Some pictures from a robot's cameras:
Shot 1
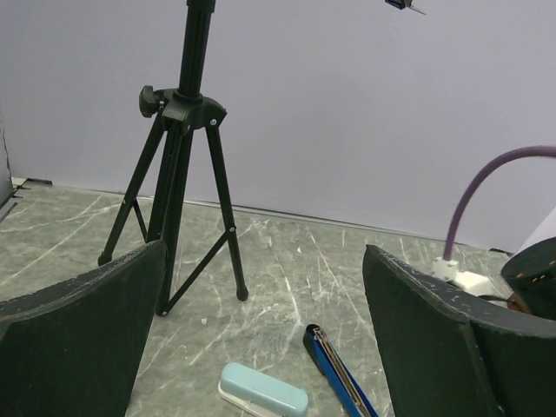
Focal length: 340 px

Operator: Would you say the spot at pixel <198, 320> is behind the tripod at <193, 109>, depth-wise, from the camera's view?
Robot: yes
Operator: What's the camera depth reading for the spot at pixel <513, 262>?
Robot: roughly 26.8 cm
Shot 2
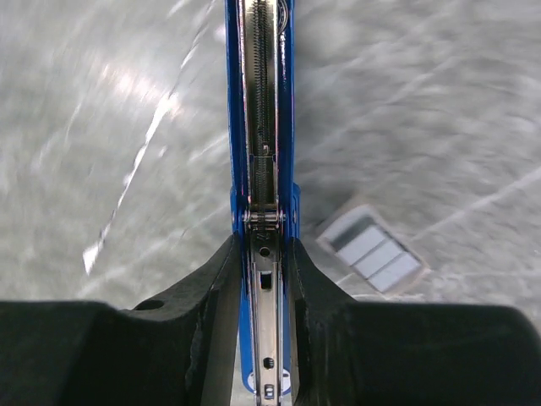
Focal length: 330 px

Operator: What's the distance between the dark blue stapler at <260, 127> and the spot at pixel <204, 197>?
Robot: roughly 6.2 cm
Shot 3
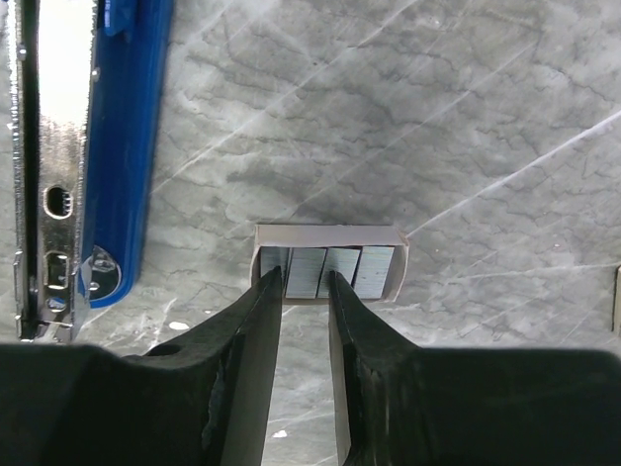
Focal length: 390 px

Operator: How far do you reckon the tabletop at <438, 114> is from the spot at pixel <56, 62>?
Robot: roughly 10.9 cm
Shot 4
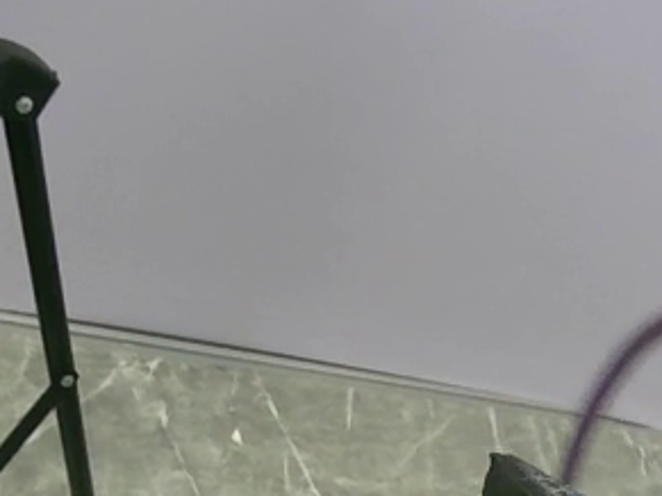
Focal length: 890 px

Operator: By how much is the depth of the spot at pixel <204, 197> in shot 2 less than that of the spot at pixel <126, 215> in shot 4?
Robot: 53.8 cm
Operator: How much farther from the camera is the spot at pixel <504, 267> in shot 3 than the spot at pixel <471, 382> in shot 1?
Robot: 10.8 cm
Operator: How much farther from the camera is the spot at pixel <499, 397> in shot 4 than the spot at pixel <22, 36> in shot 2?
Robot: 74.7 cm
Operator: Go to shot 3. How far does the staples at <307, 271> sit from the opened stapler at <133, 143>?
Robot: roughly 7.5 cm
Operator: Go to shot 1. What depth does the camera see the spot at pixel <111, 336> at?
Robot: roughly 10.2 cm
